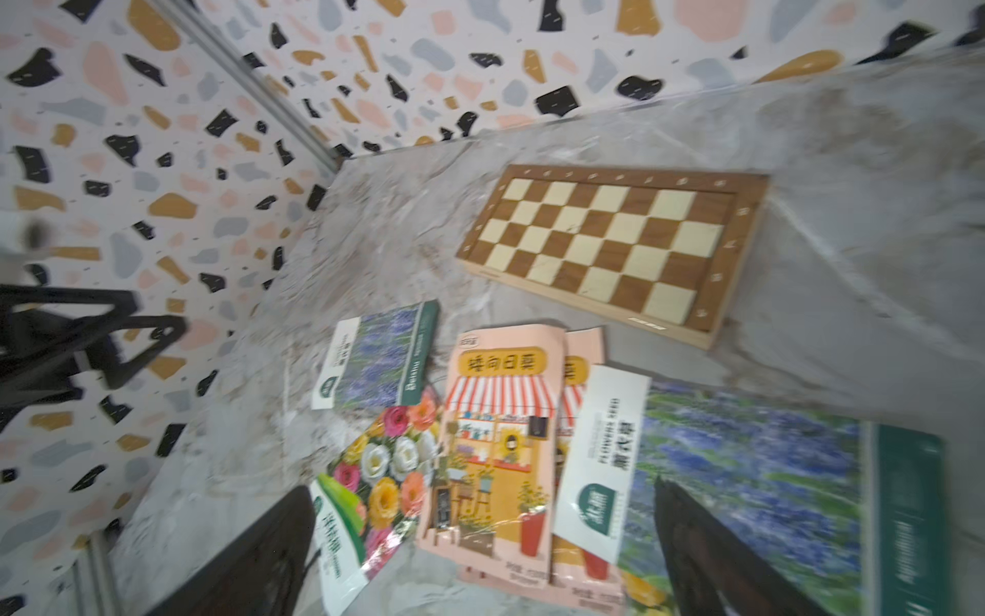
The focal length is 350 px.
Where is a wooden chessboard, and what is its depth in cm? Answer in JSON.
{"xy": [624, 242], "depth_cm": 27.3}
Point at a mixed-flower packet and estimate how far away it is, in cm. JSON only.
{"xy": [371, 488], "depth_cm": 32.1}
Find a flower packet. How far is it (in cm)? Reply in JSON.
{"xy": [490, 497], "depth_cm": 26.0}
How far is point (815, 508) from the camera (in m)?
0.178
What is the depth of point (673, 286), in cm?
23.9
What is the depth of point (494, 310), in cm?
34.7
